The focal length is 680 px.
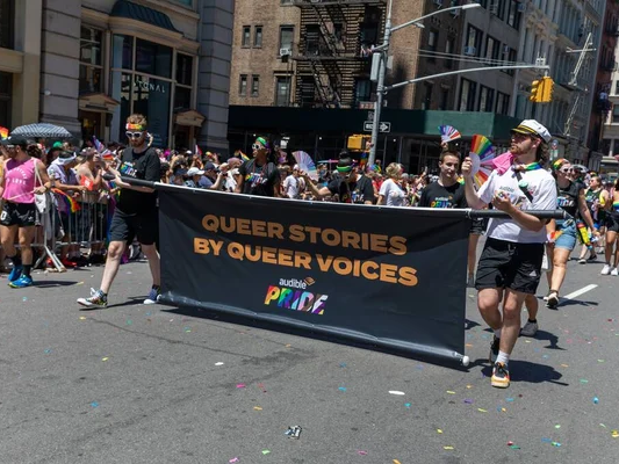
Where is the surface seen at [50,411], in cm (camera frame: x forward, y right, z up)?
(431, -166, -115)

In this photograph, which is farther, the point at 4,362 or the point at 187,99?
the point at 187,99

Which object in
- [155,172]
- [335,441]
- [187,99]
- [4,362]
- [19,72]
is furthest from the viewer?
[187,99]

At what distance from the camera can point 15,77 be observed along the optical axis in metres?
17.0

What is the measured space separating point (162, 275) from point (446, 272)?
3.15 meters

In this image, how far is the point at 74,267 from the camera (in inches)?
405

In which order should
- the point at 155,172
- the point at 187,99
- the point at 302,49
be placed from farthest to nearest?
the point at 302,49 → the point at 187,99 → the point at 155,172

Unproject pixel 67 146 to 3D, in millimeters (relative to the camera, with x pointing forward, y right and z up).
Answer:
(11632, -4175, 1475)

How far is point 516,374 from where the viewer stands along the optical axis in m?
5.92

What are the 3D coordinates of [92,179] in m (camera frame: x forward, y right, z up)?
(10.76, -3.47, 0.84)

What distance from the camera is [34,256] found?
998 centimetres

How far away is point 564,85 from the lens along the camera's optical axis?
58.4 meters

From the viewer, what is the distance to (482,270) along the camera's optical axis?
5555mm

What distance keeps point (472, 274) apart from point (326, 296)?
4.33 m

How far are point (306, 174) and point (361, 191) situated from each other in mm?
1363

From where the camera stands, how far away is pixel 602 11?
222ft

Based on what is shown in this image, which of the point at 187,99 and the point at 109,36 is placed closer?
the point at 109,36

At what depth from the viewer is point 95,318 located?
22.3 feet

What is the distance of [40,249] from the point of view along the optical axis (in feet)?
32.7

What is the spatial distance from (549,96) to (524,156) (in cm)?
2206

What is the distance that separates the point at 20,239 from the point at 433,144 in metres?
32.5

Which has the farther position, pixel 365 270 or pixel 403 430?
pixel 365 270

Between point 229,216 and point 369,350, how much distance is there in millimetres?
1925
